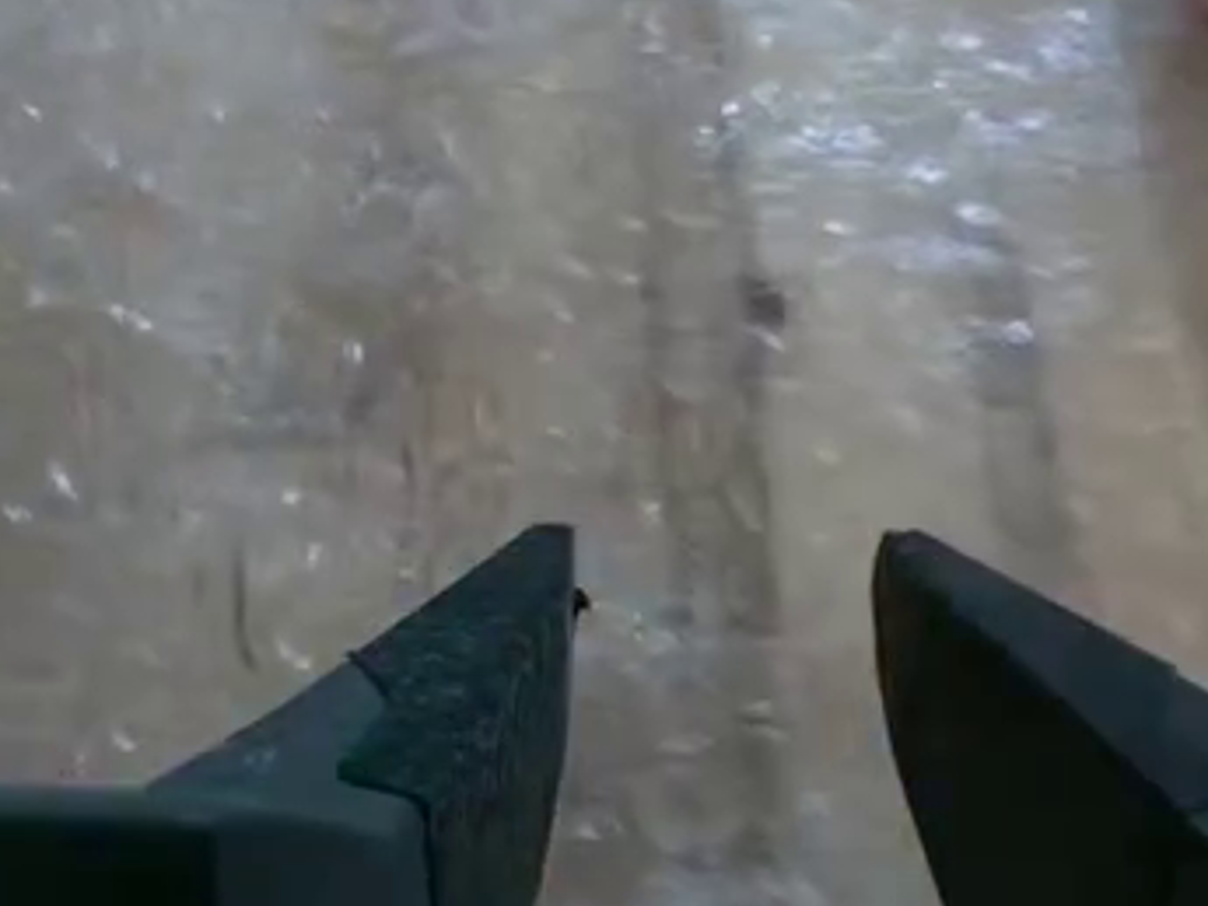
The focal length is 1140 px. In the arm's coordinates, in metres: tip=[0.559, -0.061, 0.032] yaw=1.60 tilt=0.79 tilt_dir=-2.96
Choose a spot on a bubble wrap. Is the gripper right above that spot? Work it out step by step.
Bubble wrap: at (653, 201)
Where the gripper would land: (746, 638)
Gap right in the picture ≈ -0.010 m
Gap up in the picture ≈ 0.058 m
Picture right, in the arm's axes = (cos(yaw), sin(yaw)) = (cos(1.60), sin(1.60)) = (-0.029, 1.000)
Picture up, in the arm's axes = (-sin(yaw), cos(yaw)) = (-1.000, -0.029)
Move = gap right × picture right + gap up × picture up = -0.010 × (-0.029, 1.000) + 0.058 × (-1.000, -0.029) = (-0.058, -0.012) m
Target = tip + move = (0.559, -0.061) + (-0.058, -0.012) = (0.501, -0.073) m
Length of the move = √((-0.058)² + (-0.012)²) = 0.059 m
Lined up (within 0.02 m)? 0.059 ≥ 0.02, so no
